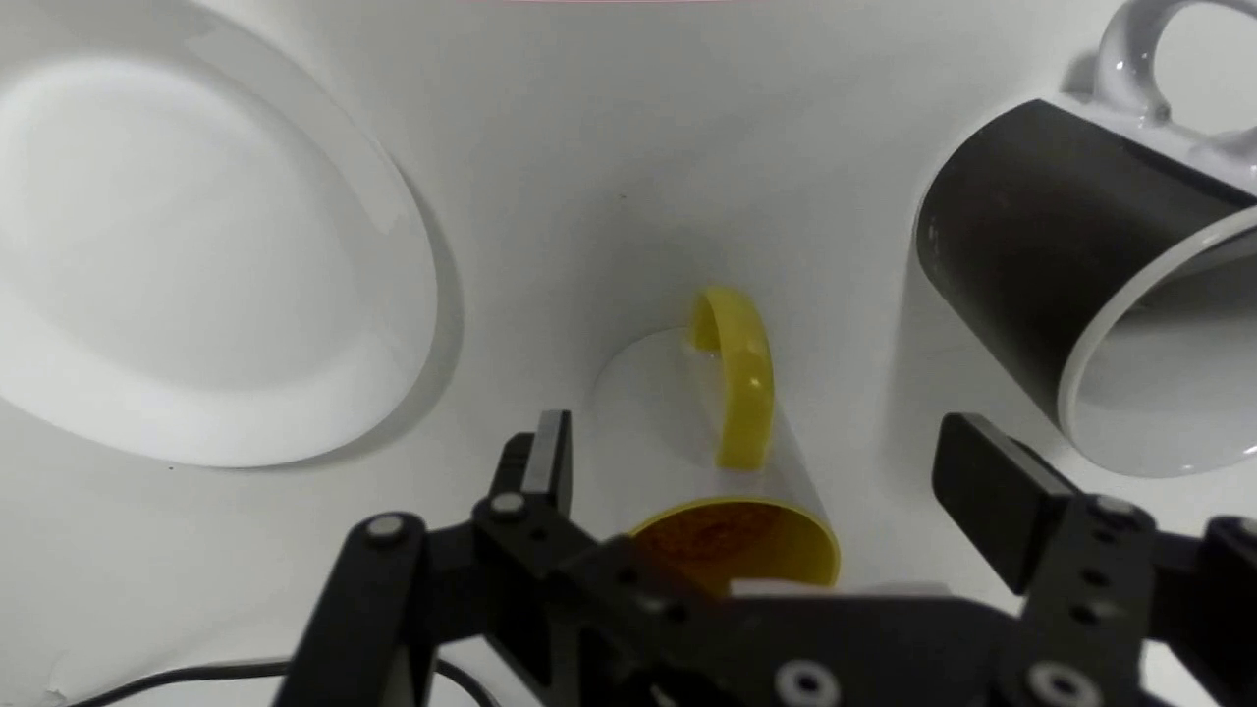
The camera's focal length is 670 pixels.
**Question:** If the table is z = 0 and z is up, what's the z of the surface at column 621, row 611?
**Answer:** 19.0 centimetres

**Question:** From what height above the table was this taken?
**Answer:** 23.9 centimetres

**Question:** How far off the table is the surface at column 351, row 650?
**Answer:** 19.1 centimetres

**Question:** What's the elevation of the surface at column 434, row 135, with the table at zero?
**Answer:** 0.0 centimetres

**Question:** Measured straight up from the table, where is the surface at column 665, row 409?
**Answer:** 5.1 centimetres

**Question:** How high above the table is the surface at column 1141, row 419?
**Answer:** 8.5 centimetres

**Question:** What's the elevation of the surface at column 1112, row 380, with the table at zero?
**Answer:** 6.8 centimetres

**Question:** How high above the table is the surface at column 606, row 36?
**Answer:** 0.0 centimetres

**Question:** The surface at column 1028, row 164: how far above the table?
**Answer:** 3.7 centimetres

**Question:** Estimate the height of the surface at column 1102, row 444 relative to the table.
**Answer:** 9.7 centimetres

